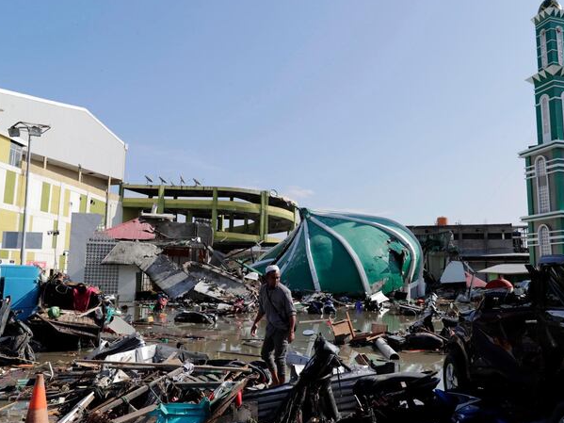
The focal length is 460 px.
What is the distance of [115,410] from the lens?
5.56 meters

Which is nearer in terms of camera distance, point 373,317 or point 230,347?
point 230,347

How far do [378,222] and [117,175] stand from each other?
125ft

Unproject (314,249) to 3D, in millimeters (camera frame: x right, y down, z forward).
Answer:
(2199, 2579, 31751)

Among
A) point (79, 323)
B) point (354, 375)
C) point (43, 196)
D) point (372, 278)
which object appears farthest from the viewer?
point (43, 196)

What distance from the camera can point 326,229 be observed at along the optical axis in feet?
108

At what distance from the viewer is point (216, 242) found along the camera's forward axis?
193 feet

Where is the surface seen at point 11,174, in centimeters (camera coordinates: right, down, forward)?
(-1937, -264, 3332)

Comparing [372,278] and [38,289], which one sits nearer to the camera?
[38,289]

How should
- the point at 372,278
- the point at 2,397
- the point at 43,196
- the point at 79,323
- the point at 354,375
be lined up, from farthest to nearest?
1. the point at 43,196
2. the point at 372,278
3. the point at 79,323
4. the point at 2,397
5. the point at 354,375

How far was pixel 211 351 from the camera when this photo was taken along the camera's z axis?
1091 centimetres

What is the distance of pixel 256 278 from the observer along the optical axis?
2524cm

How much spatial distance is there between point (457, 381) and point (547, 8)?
32.8m

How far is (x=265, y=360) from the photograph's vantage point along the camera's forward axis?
667 centimetres

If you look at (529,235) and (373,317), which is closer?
(373,317)

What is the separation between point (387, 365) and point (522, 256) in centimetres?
4705

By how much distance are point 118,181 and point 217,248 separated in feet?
51.4

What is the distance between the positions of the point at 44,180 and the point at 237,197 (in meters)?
25.9

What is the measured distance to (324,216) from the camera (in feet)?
114

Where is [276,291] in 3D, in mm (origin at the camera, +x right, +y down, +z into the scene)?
(-80, 1140, 6632)

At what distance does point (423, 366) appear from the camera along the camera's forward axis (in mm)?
9022

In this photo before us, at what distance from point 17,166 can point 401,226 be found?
96.3 feet

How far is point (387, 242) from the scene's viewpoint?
32610mm
